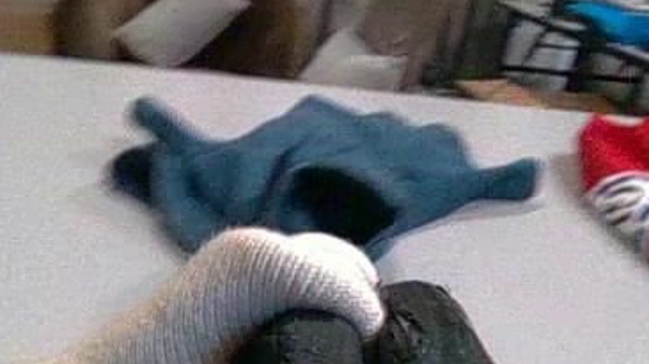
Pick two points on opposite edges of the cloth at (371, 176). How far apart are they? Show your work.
Actual span ≈ 36.2 cm
Opposite edges: (112, 167), (534, 183)
Span in pixels = √((534 - 112)² + (183 - 167)²) = 422 px
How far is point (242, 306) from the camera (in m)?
0.08
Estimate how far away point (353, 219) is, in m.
0.44
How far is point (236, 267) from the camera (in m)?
0.08
